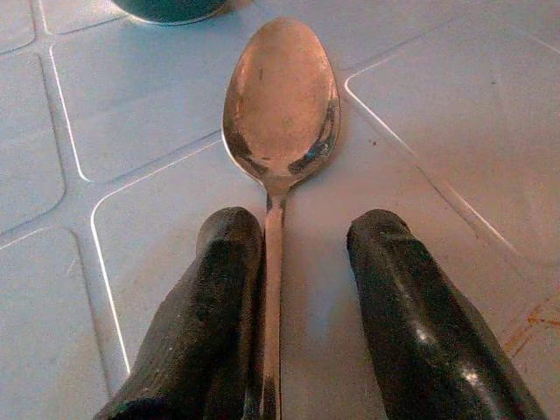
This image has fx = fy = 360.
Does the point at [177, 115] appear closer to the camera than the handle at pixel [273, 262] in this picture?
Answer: no
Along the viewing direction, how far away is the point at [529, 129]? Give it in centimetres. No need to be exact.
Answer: I'd say 13 centimetres.
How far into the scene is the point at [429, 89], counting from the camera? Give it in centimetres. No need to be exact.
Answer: About 15 centimetres.
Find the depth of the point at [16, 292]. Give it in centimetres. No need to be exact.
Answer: That's 10 centimetres.
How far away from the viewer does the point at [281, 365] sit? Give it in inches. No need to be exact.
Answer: Somewhere near 3 inches.
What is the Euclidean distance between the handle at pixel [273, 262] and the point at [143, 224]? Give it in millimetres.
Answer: Roughly 42 millimetres.
